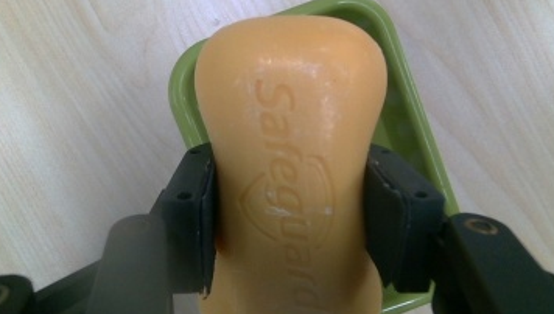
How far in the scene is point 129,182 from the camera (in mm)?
162

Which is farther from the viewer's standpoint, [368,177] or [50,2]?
[50,2]

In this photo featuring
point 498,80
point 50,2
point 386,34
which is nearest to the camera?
point 386,34

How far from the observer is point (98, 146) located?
16.0 centimetres

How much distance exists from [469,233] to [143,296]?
0.196 ft

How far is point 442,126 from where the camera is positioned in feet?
0.571

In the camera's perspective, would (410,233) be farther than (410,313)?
No

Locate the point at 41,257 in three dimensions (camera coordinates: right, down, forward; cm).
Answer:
(-11.6, 5.0, 16.0)

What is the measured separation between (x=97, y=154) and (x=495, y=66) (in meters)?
0.203

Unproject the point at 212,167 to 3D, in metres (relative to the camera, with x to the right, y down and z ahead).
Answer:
(-0.017, 0.003, 0.087)

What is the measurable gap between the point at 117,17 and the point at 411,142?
0.482 feet

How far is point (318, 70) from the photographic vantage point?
0.240 ft

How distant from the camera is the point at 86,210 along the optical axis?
160 millimetres

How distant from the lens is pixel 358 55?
0.076 meters

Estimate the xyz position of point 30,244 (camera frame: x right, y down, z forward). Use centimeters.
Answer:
(-12.1, 4.3, 15.9)

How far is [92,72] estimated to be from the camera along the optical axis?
0.517 feet

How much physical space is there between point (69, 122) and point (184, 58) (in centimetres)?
7.6

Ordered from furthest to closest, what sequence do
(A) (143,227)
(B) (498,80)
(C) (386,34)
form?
1. (B) (498,80)
2. (C) (386,34)
3. (A) (143,227)

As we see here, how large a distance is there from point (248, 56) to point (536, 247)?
18.9 centimetres

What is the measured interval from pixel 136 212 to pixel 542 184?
0.205m

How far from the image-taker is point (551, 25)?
176 mm

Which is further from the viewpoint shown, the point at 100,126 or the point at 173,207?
the point at 100,126

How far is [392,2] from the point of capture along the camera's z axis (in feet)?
0.555
